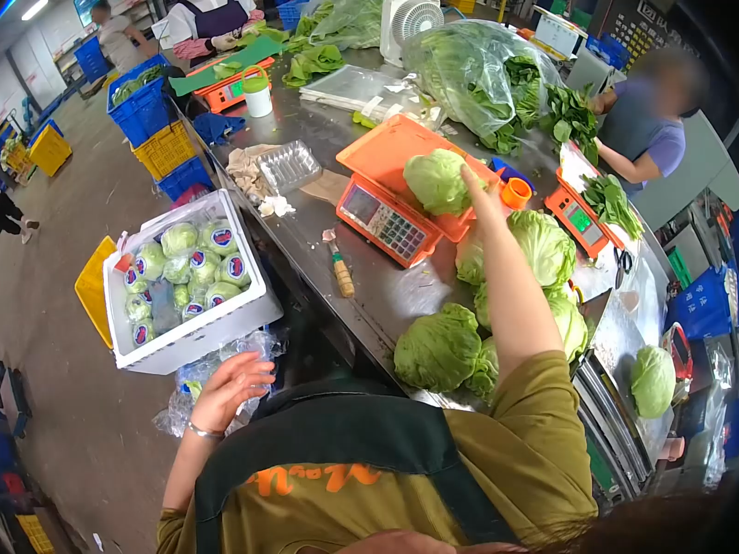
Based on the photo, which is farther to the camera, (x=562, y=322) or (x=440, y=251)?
(x=440, y=251)

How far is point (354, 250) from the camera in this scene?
0.609 meters

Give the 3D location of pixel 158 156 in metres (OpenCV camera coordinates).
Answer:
(-1.142, -0.675, 1.130)

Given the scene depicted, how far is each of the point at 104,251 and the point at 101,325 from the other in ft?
1.393

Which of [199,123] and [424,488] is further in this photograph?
[199,123]

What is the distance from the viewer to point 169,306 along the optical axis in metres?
0.818

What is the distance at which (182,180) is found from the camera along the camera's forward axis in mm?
1357

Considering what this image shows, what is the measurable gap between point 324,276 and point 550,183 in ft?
2.592

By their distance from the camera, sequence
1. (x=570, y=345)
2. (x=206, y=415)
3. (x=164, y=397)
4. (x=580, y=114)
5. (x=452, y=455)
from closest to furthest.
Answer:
1. (x=452, y=455)
2. (x=206, y=415)
3. (x=570, y=345)
4. (x=580, y=114)
5. (x=164, y=397)

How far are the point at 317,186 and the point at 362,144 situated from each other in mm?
159

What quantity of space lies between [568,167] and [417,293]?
0.617m

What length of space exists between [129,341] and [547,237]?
1.220 metres

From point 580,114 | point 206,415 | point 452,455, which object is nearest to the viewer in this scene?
point 452,455

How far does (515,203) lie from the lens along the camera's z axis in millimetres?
677

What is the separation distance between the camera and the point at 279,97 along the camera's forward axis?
84.2 centimetres

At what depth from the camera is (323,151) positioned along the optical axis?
0.715m

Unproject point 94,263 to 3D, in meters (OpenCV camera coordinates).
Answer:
(-1.485, -0.077, 0.987)

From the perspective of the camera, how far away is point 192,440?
281 millimetres

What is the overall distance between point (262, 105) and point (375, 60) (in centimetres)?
66.8

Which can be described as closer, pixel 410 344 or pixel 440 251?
pixel 410 344

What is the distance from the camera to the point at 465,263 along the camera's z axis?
56.0 cm

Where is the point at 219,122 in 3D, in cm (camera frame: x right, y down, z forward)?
(-45.2, -48.5, 69.1)

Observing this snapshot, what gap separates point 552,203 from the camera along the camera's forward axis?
0.685 m
